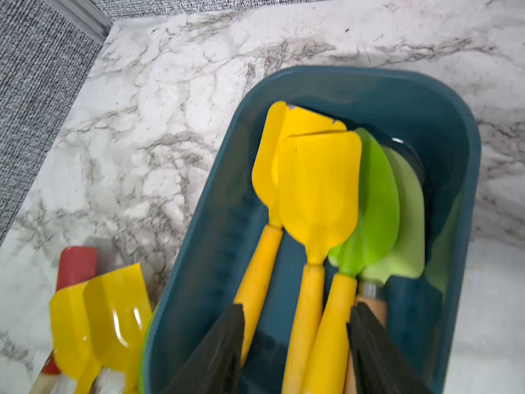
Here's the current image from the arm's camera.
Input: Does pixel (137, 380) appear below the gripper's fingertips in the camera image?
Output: yes
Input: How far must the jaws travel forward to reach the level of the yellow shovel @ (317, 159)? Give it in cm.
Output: 11 centimeters
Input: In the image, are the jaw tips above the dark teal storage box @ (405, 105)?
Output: no
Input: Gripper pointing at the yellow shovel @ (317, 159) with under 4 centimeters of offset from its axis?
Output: yes
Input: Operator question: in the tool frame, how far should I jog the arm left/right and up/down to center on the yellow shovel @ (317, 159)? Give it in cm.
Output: right by 2 centimeters / up by 2 centimeters
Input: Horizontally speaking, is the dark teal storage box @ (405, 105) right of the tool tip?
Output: yes
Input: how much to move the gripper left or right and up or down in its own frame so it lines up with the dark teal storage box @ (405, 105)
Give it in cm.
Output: right by 8 centimeters / up by 6 centimeters
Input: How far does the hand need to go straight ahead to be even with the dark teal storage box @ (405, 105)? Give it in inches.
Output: 4 inches
